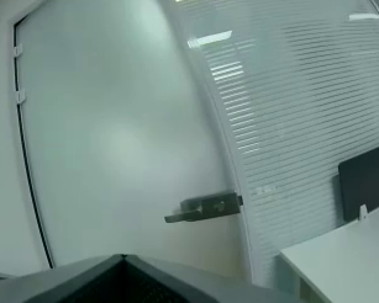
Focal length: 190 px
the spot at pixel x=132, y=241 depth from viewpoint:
658 mm.
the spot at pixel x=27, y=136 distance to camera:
677 mm.
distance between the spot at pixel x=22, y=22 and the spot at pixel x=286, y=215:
1735 mm.
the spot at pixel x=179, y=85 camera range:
725 mm.
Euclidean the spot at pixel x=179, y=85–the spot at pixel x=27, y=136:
757 mm.
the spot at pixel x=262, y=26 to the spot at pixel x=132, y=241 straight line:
1034 mm.
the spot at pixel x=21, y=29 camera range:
741 mm.
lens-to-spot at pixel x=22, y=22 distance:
745 mm.
